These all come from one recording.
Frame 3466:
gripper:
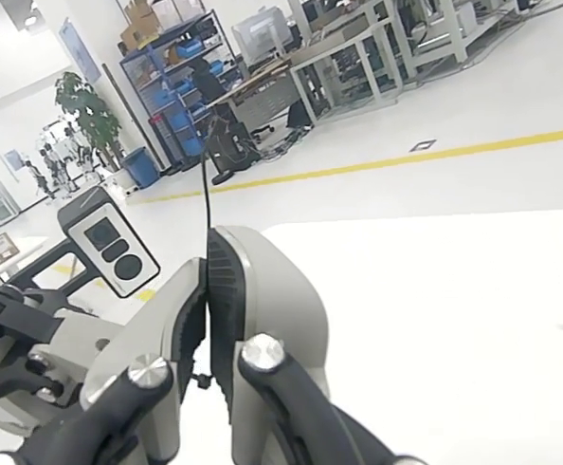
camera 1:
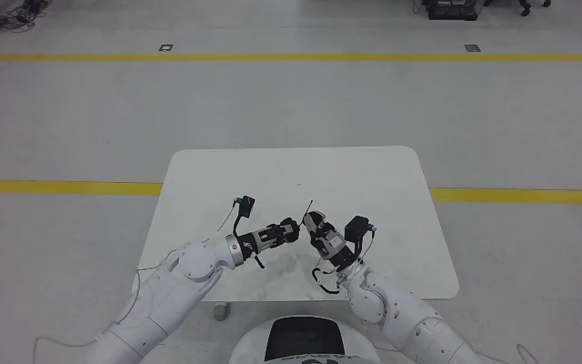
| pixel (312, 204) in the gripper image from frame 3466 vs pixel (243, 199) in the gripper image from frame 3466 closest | Pixel (312, 204) in the gripper image from frame 3466 |
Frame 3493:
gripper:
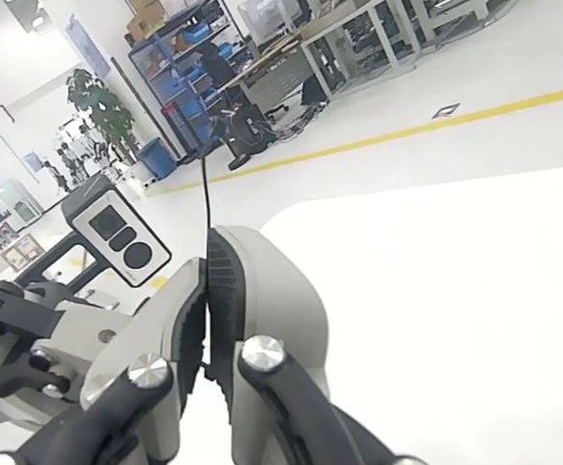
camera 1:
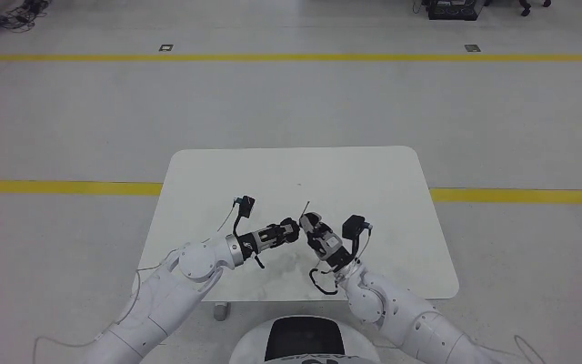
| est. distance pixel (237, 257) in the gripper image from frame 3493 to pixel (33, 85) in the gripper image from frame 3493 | 7.31 metres |
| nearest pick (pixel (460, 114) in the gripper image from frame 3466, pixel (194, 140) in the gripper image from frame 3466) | Pixel (460, 114) in the gripper image from frame 3466 |
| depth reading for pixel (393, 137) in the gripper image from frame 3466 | 3.17 metres |
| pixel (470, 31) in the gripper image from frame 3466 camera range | 3.98 metres |
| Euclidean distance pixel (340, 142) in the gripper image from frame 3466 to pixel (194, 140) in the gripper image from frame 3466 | 1.90 metres |
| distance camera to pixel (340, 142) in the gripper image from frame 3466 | 3.61 metres |
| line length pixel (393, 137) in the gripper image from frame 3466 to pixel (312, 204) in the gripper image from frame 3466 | 0.85 metres |
